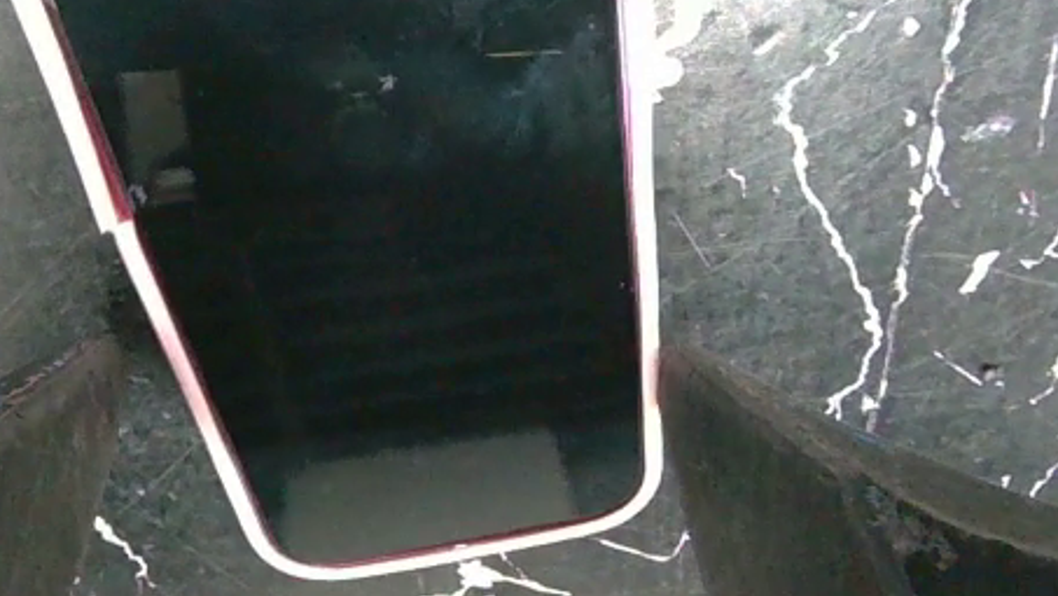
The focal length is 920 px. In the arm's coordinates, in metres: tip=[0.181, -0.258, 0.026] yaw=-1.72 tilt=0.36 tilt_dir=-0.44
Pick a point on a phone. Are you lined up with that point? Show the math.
Phone: pixel (328, 106)
Where the gripper would land: (389, 364)
Gap right in the image ≈ -0.009 m
Gap up in the image ≈ 0.046 m
Image right, in the arm's axes = (cos(yaw), sin(yaw)) = (cos(-1.72), sin(-1.72)) = (-0.149, -0.989)
Image up, in the arm's axes = (-sin(yaw), cos(yaw)) = (0.989, -0.149)
Move = gap right × image right + gap up × image up = -0.009 × (-0.149, -0.989) + 0.046 × (0.989, -0.149) = (0.047, 0.002) m
Target = tip + move = (0.181, -0.258) + (0.047, 0.002) = (0.228, -0.256) m
Length of the move = √(0.047² + 0.002²) = 0.047 m
Lined up (within 0.02 m)? 0.047 ≥ 0.02, so no
